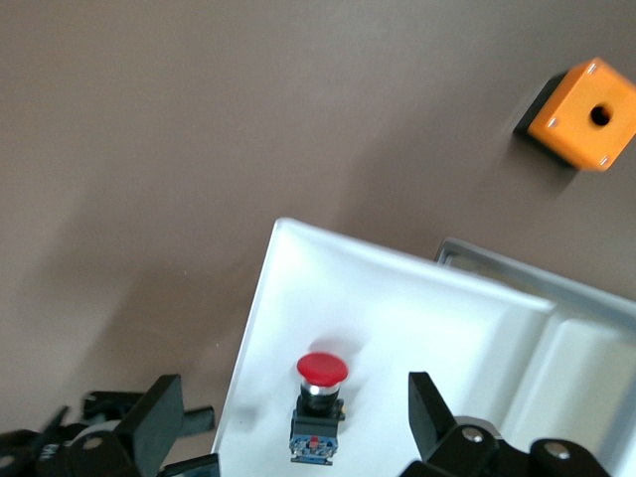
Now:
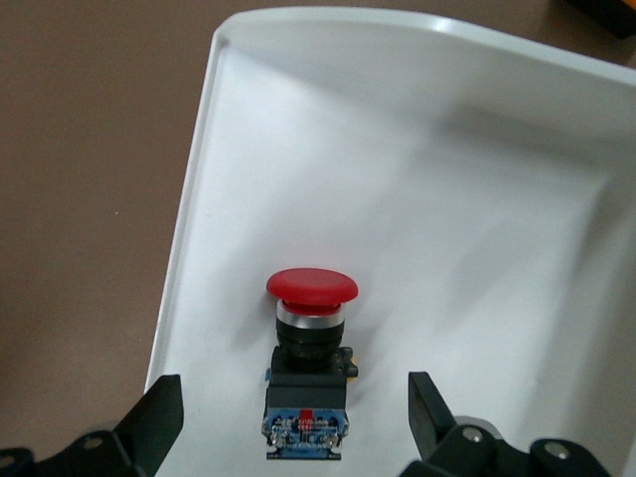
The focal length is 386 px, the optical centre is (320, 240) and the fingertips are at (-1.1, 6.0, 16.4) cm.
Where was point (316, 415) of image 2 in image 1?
[320, 440]
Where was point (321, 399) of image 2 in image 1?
[323, 432]
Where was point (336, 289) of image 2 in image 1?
[336, 372]
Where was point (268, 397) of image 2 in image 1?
[293, 428]
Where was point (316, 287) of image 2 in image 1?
[325, 371]
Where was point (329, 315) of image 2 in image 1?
[330, 386]
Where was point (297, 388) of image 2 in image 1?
[310, 424]
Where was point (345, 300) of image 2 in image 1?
[340, 379]
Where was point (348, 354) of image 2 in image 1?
[341, 404]
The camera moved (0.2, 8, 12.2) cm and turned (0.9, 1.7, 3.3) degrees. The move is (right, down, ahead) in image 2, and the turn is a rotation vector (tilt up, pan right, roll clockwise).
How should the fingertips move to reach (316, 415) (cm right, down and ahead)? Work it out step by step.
Match in image 1: (320, 440)
Lens distortion: small
With the camera's turn undone = (320, 440) rotated by (-0.9, -1.7, -3.3) degrees = (320, 448)
Parallax in y = 448 − 415 = 33 px
Pixels from centre = 448 − 240 = 208 px
Depth = (focal length × move down − pixels from centre × move ahead) / parallax = (386 × 8 − 208 × 12.2) / 33 = (3088 − 2537.6) / 33 = 550.4 / 33 = 16.7 cm
Right of the camera = (x − centre x) × depth / focal length = (316 − 320) × 16.7 / 386 = -0.2 cm
Down from the camera = (y − centre y) × depth / focal length = (415 − 240) × 16.7 / 386 = 7.6 cm
From the fingertips = (right, down, depth) − fingertips = (-0.2, 7.6, 16.7) − (-1.1, 6.0, 16.4) = (0.9, 1.6, 0.3) cm
Between the fingers? maybe
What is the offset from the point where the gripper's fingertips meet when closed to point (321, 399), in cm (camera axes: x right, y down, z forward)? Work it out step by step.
Match in image 1: (323, 432)
Lens distortion: small
With the camera's turn undone = (323, 432) rotated by (-0.9, -1.7, -3.3) degrees = (323, 439)
Parallax in y = 439 − 399 = 40 px
Pixels from centre = 439 − 240 = 199 px
Depth = (focal length × move down − pixels from centre × move ahead) / parallax = (386 × 8 − 199 × 12.2) / 40 = (3088 − 2427.8) / 40 = 660.2 / 40 = 16.5 cm
Right of the camera = (x − centre x) × depth / focal length = (321 − 320) × 16.5 / 386 = 0.0 cm
Down from the camera = (y − centre y) × depth / focal length = (399 − 240) × 16.5 / 386 = 6.8 cm
From the fingertips = (right, down, depth) − fingertips = (0.0, 6.8, 16.5) − (-1.1, 6.0, 16.4) = (1.1, 0.8, 0.1) cm
Between the fingers? yes
